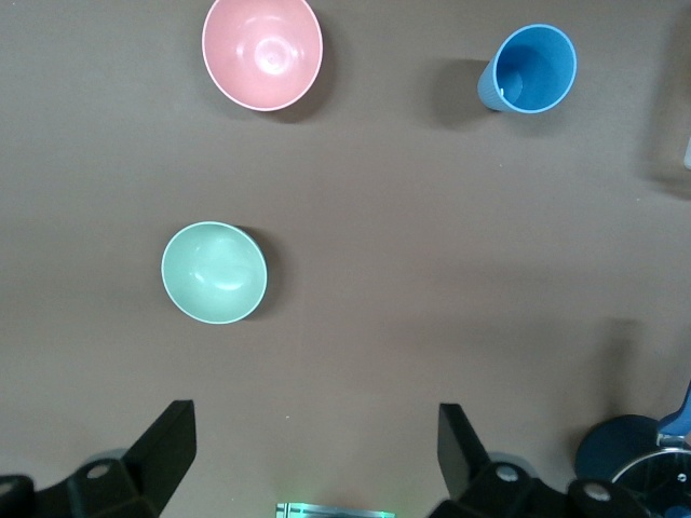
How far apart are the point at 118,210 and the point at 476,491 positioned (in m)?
0.592

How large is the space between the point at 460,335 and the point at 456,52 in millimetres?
371

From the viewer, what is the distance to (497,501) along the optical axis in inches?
3.73

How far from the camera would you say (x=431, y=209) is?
1.809 feet

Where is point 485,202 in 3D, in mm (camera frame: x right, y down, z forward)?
(180, -77, 547)

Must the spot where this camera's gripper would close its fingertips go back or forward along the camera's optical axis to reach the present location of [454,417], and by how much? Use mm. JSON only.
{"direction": "back", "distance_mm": 30}

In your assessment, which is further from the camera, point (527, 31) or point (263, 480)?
point (263, 480)

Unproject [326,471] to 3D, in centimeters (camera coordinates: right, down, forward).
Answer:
(-3.4, 33.2, 65.6)

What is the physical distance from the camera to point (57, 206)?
0.565 meters

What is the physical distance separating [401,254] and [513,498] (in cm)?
47.6

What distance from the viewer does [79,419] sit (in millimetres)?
646

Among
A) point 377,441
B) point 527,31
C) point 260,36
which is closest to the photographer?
point 527,31

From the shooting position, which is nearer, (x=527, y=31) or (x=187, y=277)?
(x=527, y=31)

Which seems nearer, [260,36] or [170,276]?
[260,36]

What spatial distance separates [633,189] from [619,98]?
4.57 inches

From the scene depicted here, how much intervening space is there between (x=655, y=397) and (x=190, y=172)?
2.409 feet

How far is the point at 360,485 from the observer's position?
0.661 metres

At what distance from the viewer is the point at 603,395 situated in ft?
1.997

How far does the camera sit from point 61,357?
2.037ft

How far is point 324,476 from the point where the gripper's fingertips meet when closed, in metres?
0.570

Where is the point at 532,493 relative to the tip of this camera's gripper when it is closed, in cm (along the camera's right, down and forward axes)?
(5.5, -0.4, -6.4)

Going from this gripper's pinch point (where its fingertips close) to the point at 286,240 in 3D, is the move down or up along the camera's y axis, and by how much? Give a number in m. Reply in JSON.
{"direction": "up", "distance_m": 0.088}

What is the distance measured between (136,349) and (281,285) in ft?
0.794

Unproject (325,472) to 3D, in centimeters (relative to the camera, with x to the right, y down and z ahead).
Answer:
(-3.6, 33.4, 65.6)

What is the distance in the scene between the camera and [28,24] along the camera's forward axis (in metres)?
0.510

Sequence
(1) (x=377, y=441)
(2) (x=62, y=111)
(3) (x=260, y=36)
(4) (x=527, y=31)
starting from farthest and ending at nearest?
(1) (x=377, y=441)
(2) (x=62, y=111)
(3) (x=260, y=36)
(4) (x=527, y=31)

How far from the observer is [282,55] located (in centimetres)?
49.9
